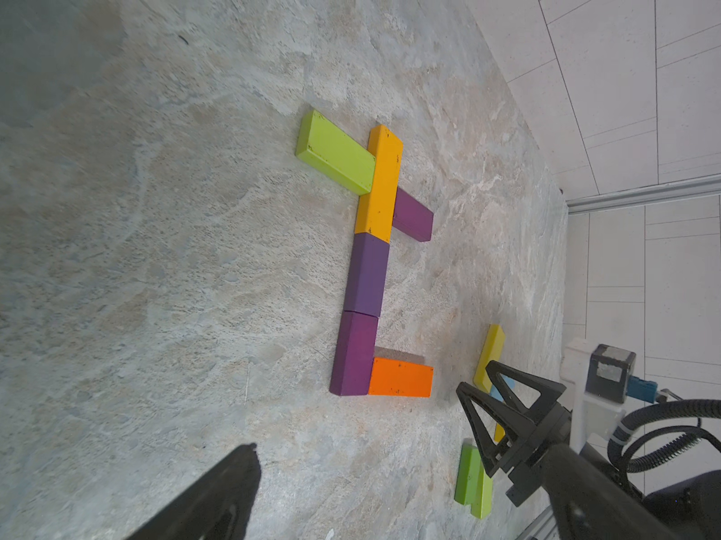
Along the line the hand is pointing, how far ahead of the fingertips does the yellow block at (385, 145) lie in centimeters? A rough figure will do. Don't use digits. Twenty-two centimetres.
Up or down in my own frame, to aim at the darker purple block at (412, 216)? Up.
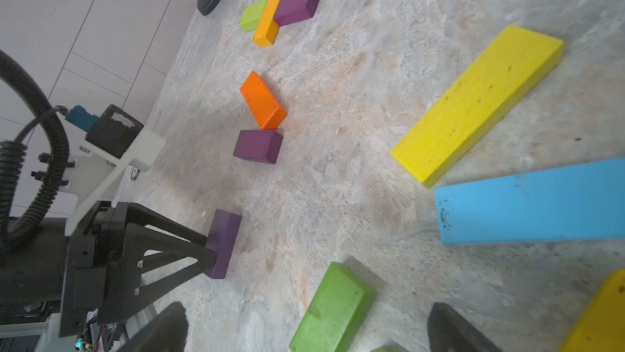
Along the line the hand is pointing, how far ahead of the fingertips does the purple block at (299, 3) lie in centimeters? A rough figure will do. Don't use digits. Twenty-seven centimetres.
Up or down in my own frame, to aim at the orange block at (267, 109)? Up.
